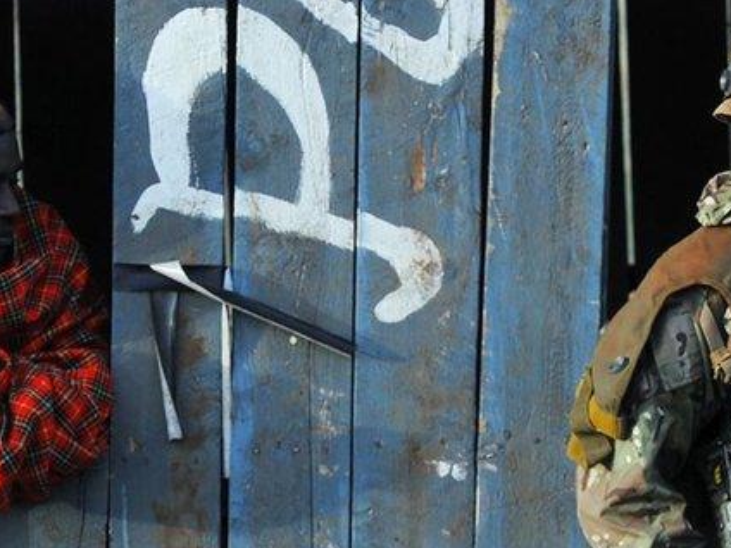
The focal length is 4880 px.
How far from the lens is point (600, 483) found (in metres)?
8.09

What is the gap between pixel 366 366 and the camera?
31.2ft

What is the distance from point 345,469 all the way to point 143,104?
0.84 meters

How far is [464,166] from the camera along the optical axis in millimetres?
9500

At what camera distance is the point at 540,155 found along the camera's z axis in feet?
31.0

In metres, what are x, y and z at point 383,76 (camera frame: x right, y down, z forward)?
(0.04, -0.39, 9.57)

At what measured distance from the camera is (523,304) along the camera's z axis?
30.9 ft

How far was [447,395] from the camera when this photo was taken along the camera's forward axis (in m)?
9.45

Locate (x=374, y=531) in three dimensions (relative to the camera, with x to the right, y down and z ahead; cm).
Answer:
(2, 50, 947)

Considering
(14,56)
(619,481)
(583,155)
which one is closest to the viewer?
(619,481)

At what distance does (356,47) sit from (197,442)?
84 cm

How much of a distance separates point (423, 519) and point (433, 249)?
0.53m

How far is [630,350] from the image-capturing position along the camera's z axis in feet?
26.4

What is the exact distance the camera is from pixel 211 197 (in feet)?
31.6

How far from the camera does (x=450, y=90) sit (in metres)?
9.53

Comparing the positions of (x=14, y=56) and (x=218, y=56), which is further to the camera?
(x=14, y=56)

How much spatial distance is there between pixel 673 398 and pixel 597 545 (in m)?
0.28

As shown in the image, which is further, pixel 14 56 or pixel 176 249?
pixel 14 56

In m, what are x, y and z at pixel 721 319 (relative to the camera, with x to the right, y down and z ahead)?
(0.60, 0.08, 8.16)

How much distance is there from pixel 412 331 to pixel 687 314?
4.54 feet

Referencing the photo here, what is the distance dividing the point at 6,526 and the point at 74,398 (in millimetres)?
342

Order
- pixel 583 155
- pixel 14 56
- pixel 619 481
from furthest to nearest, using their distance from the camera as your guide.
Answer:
pixel 14 56 → pixel 583 155 → pixel 619 481

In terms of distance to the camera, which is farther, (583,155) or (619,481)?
(583,155)
